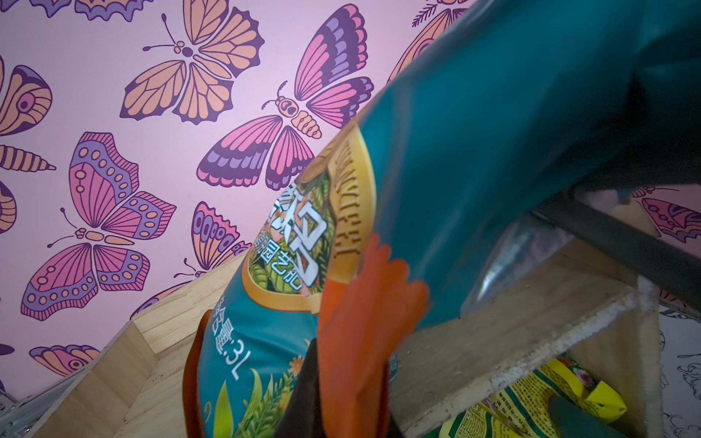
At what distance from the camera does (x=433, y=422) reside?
0.120m

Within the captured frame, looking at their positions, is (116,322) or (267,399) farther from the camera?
(116,322)

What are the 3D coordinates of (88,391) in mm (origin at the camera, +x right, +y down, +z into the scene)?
(-218, 144, 213)

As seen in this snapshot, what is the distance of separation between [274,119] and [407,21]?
0.279 meters

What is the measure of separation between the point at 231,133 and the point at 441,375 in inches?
17.08

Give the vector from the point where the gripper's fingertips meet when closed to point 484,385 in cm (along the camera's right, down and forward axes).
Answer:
(7.1, 2.8, 2.5)

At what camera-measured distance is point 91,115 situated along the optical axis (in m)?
0.385

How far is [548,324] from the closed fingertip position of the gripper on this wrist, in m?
0.113

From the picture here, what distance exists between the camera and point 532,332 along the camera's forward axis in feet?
0.417

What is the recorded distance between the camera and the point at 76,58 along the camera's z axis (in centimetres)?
36.5

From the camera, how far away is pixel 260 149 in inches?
17.21

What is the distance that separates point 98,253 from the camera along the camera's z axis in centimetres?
43.3

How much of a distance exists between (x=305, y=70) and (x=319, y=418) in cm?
45.6

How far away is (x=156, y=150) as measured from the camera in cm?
41.2

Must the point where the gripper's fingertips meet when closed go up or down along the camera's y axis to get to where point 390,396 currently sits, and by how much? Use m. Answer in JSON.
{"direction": "down", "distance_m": 0.042}

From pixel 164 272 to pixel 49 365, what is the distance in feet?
0.909

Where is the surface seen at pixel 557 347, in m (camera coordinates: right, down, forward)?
(0.108, 0.062, 0.121)

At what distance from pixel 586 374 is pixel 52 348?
77.6 centimetres

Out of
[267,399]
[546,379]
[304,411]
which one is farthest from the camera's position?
[546,379]

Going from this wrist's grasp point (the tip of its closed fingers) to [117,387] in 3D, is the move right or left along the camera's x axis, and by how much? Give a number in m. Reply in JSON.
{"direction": "left", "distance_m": 0.212}

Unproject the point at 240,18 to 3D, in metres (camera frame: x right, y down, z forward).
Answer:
(-0.155, -0.291, 0.387)

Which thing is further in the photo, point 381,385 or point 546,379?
point 546,379

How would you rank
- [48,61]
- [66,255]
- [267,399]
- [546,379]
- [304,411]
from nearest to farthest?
1. [304,411]
2. [267,399]
3. [546,379]
4. [48,61]
5. [66,255]

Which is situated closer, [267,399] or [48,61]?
[267,399]

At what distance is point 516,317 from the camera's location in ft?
0.448

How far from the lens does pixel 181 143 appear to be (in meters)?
0.415

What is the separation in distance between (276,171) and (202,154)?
0.126 m
